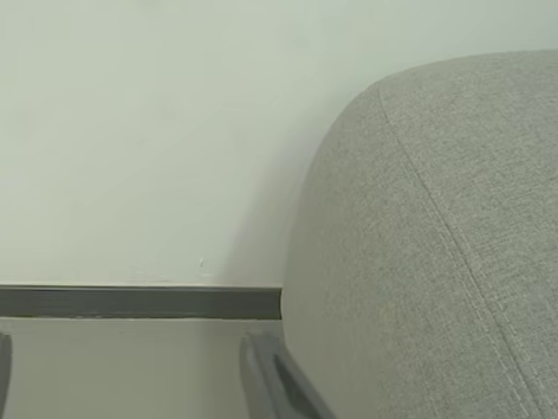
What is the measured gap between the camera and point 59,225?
601 millimetres

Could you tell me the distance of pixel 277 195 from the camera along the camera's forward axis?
0.60 metres

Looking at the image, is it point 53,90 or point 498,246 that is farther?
point 53,90

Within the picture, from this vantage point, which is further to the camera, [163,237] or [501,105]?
[163,237]

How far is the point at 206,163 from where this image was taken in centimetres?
57.7

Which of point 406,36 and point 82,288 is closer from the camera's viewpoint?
point 406,36

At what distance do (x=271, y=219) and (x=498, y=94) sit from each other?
0.900ft

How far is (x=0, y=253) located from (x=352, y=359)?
459mm

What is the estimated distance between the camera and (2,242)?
607 mm

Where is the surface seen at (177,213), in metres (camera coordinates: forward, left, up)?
(0.604, 0.103, -0.002)

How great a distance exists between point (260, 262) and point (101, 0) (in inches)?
11.84

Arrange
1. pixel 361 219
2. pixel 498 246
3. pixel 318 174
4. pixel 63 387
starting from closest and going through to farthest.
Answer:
pixel 498 246, pixel 361 219, pixel 318 174, pixel 63 387

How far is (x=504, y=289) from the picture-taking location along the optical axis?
0.851 feet

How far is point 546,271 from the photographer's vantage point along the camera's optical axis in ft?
0.85

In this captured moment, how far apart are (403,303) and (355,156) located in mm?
139

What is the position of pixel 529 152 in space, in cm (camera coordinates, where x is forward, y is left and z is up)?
(32.9, -12.1, 2.6)

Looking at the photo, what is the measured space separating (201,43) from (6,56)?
171 millimetres

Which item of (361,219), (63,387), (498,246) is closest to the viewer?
(498,246)

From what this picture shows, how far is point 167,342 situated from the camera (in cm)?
64.8

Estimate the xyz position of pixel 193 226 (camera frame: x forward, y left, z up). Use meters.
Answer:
(0.615, 0.088, -0.016)

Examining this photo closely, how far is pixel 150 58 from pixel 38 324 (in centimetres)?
34.4

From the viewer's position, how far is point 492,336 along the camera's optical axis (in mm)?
245

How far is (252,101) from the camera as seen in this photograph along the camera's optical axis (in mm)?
548
